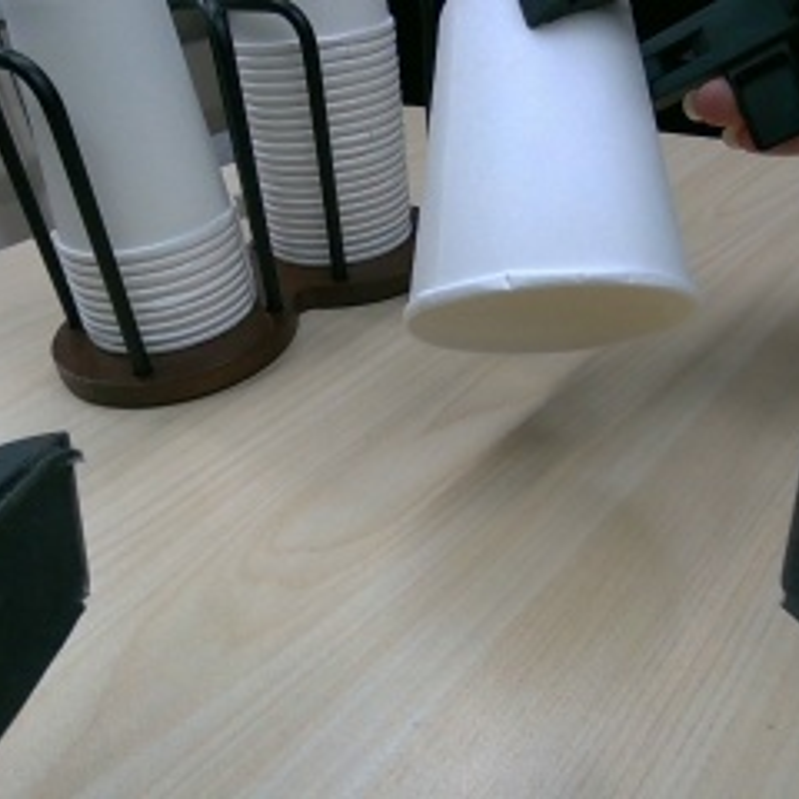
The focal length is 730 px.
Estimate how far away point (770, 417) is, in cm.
24.0
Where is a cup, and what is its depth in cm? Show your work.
Position in the image: (550, 261)
Edge pixels: (427, 175), (663, 180)
Size in the image = sqrt((663 - 427)**2 + (180 - 175)**2) = 236 px
Actual size ~ 5.8 cm
Distance = focal length * actual size / size in the image = 730 * 5.8 / 236 = 17.9 cm
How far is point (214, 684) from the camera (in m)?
0.18
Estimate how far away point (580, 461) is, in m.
0.23
